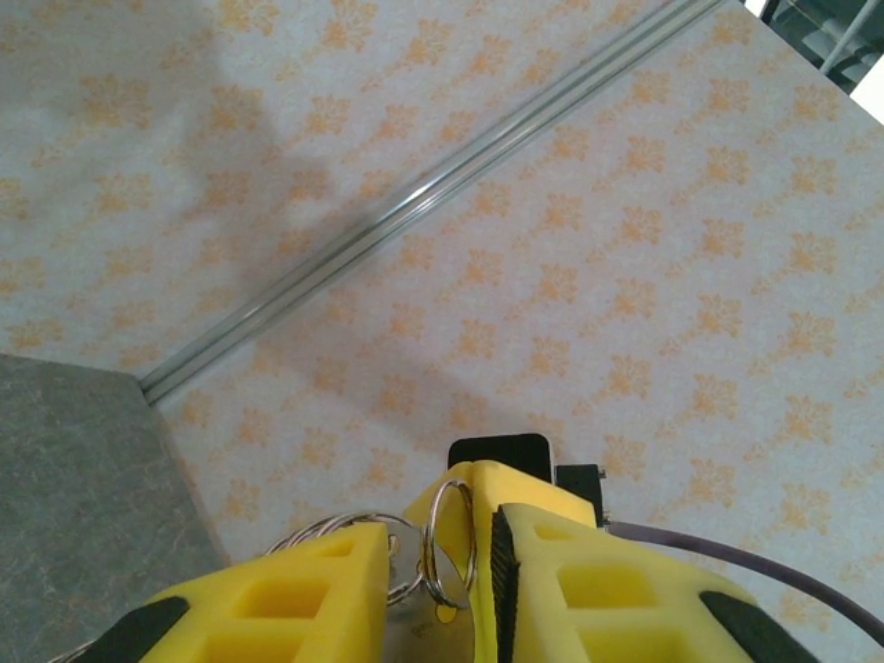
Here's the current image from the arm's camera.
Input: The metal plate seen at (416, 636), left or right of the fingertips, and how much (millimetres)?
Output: Left by 5 mm.
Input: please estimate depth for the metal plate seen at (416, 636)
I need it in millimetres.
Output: 109 mm.
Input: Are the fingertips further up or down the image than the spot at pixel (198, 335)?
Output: Down.
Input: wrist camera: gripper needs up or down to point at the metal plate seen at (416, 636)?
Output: Down.
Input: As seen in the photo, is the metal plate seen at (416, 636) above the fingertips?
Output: No.
